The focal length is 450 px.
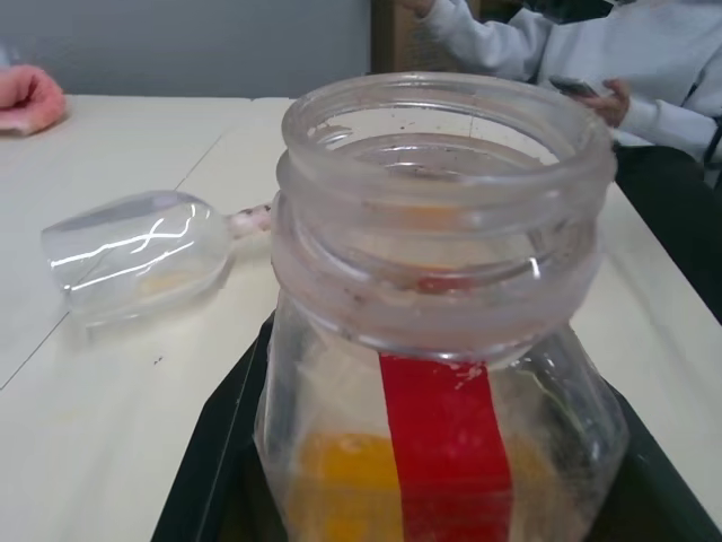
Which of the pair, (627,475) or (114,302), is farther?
(114,302)

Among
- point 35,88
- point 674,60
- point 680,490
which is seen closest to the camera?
point 680,490

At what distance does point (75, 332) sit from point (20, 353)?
0.093ft

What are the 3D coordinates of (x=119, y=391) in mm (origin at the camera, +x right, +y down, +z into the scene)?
(-126, 60, 232)

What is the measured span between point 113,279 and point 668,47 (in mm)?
1084

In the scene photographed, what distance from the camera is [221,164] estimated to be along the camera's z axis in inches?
18.13

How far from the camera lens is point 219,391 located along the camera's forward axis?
7.0cm

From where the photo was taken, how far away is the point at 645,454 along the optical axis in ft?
0.21

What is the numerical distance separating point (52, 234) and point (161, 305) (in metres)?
0.07

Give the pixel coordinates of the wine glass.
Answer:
(141, 250)

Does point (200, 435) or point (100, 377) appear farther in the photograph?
point (100, 377)

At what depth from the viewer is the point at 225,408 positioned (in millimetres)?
67

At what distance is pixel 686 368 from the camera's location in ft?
0.80

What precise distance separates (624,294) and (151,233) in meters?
0.29

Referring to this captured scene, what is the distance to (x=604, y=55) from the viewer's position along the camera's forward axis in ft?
3.02

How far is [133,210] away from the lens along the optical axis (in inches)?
9.86

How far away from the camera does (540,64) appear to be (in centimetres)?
95.5

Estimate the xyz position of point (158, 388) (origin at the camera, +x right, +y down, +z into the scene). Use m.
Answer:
(-0.105, 0.059, 0.231)
